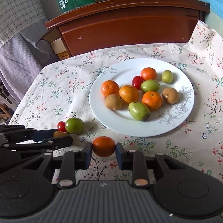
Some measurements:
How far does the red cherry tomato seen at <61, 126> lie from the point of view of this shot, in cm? Approximately 21.7 cm.
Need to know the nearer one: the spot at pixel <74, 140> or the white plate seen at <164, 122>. Closer: the white plate seen at <164, 122>
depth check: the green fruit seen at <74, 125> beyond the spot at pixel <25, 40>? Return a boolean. False
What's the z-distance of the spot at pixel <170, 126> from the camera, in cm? Roughly 17.6 cm from the viewpoint.
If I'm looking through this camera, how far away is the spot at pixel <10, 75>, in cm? Looks like 49.9 cm.
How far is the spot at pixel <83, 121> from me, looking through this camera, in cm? About 23.6 cm from the camera.
